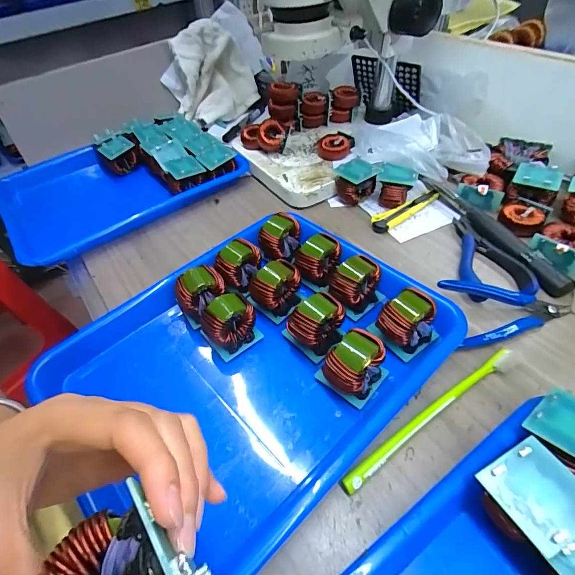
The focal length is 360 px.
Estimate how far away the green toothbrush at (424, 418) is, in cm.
28.6
